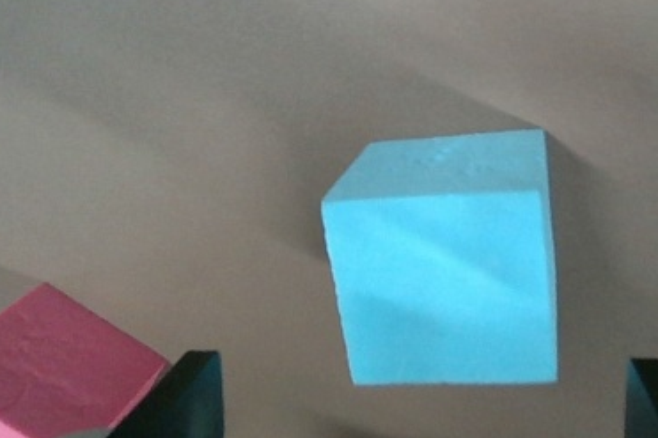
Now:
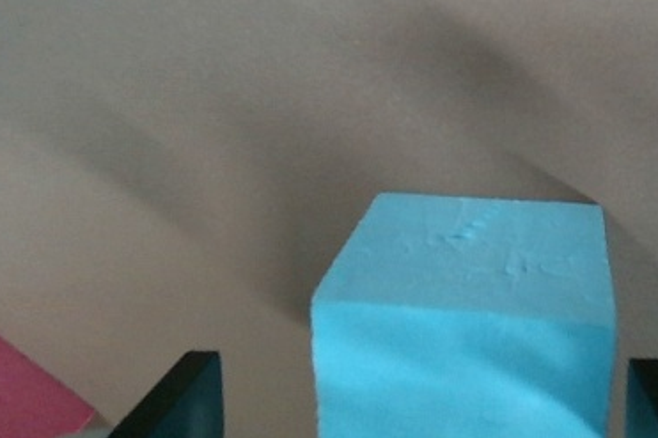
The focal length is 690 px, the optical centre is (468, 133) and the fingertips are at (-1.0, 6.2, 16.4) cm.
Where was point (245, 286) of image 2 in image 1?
[274, 236]
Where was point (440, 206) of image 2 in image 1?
[417, 144]
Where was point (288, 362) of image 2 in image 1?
[313, 293]
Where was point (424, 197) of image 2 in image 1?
[405, 141]
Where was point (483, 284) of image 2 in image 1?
[446, 181]
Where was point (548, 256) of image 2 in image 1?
[497, 161]
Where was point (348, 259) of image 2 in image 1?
[346, 180]
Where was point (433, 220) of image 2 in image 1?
[412, 152]
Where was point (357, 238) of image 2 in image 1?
[353, 168]
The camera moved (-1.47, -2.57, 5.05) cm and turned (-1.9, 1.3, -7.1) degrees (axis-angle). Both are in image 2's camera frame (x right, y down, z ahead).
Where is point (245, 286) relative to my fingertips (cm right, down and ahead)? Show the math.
In image 1: (274, 236)
Lens distortion: small
With the camera's turn undone = (274, 236) rotated by (1.9, -1.3, 7.1) degrees = (248, 188)
Shift in y = 188 - 286 = -98 px
Pixels from centre = 188 - 133 = 55 px
Depth = (focal length · move down - pixels from centre · move ahead) / shift = (690 · (-2.57) - 55 · 5.05) / (-98) = (-1773.3 - 277.75) / (-98) = -2051.05 / (-98) = 20.9 cm
Right of the camera = (x - centre x) · depth / focal length = (245 - 468) · 20.9 / 690 = -6.8 cm
Down from the camera = (y - centre y) · depth / focal length = (286 - 133) · 20.9 / 690 = 4.6 cm
Offset = (right, down, depth) - fingertips = (-6.8, 4.6, 20.9) - (-1.0, 6.2, 16.4) = (-5.8, -1.6, 4.5) cm
Between the fingers? no
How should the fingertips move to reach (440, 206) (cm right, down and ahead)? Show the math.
In image 1: (417, 144)
Lens distortion: small
With the camera's turn undone = (417, 144) rotated by (1.9, -1.3, 7.1) degrees = (402, 114)
Shift in y = 114 - 206 = -92 px
Pixels from centre = 114 - 133 = -19 px
Depth = (focal length · move down - pixels from centre · move ahead) / shift = (690 · (-2.57) - (-19) · 5.05) / (-92) = (-1773.3 - (-95.95)) / (-92) = -1677.35 / (-92) = 18.2 cm
Right of the camera = (x - centre x) · depth / focal length = (440 - 468) · 18.2 / 690 = -0.7 cm
Down from the camera = (y - centre y) · depth / focal length = (206 - 133) · 18.2 / 690 = 1.9 cm
Offset = (right, down, depth) - fingertips = (-0.7, 1.9, 18.2) - (-1.0, 6.2, 16.4) = (0.3, -4.3, 1.8) cm
Between the fingers? no
